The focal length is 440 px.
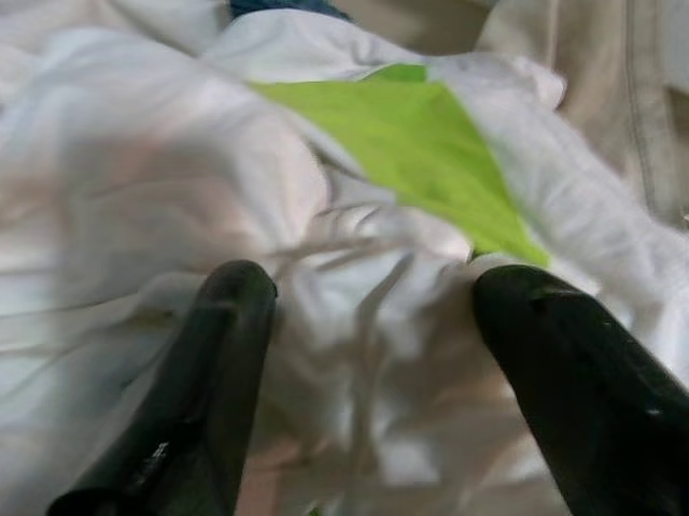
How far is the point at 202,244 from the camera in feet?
0.374

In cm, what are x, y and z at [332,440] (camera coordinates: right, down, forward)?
(-0.3, 4.0, 9.4)

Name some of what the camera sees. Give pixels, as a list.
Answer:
- beige garment (603, 87)

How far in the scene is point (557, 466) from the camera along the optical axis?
0.240 ft

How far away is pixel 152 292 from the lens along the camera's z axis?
10.7 centimetres

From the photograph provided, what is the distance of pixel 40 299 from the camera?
0.356 ft

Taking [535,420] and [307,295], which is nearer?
[535,420]

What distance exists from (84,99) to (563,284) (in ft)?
0.459

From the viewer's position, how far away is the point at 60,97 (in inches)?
5.13

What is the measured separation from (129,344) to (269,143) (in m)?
0.068

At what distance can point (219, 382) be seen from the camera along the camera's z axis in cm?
6.5

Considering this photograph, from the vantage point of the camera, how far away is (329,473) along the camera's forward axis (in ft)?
0.305

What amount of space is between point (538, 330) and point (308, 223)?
7.1 cm

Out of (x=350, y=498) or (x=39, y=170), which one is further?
(x=39, y=170)

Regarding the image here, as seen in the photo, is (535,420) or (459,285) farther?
(459,285)

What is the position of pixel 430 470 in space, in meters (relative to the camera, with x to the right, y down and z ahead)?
(0.017, 0.044, 0.088)

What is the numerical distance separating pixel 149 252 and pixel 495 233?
103 millimetres

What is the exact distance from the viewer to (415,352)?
9.6 centimetres
